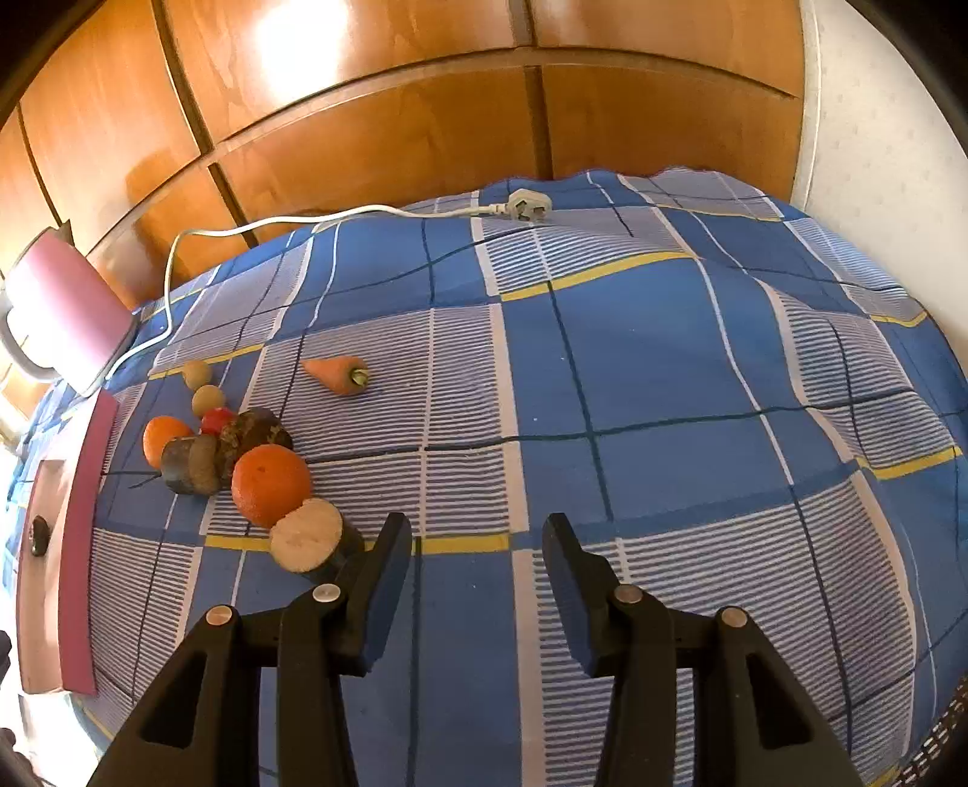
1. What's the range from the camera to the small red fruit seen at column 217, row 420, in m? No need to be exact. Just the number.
0.18
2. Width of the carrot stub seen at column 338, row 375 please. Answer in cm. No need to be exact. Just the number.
2
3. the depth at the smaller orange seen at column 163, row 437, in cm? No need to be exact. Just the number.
16
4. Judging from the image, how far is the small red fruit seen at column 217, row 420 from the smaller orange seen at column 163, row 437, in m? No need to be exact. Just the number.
0.04
